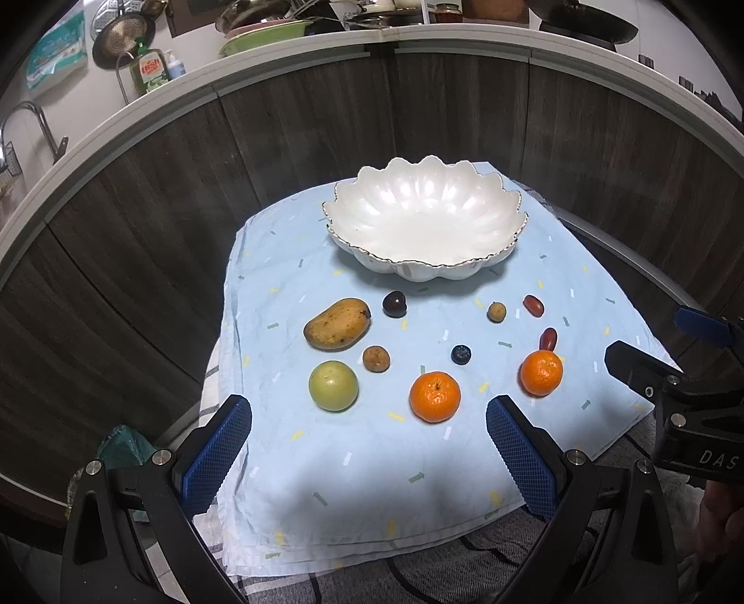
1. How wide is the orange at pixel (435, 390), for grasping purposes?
That'd be about 4.5 centimeters.
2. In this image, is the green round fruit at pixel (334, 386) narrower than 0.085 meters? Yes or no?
yes
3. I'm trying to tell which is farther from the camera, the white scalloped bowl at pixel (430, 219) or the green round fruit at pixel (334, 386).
It's the white scalloped bowl.
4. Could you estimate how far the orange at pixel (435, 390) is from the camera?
Maybe 23.4 centimeters.
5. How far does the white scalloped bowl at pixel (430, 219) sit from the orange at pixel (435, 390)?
Straight line: 29.7 centimeters.
